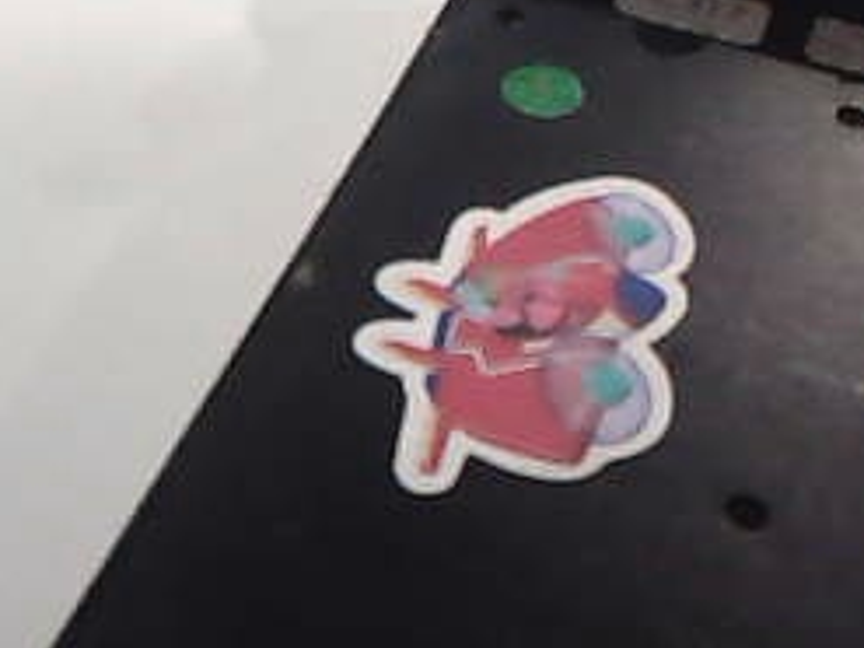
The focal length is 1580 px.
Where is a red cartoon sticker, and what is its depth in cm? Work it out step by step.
Position in the image: (526, 359)
Edge pixels: (358, 351), (675, 320)
Apparent span = sqrt((675 - 358)^2 + (351 - 320)^2) = 319 px
Actual span ≈ 3.4 cm
Depth = focal length * actual span / apparent span = 1580 * 3.4 / 319 = 16.8 cm
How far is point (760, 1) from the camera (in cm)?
21.6
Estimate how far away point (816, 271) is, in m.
0.176
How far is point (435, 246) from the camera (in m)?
0.174
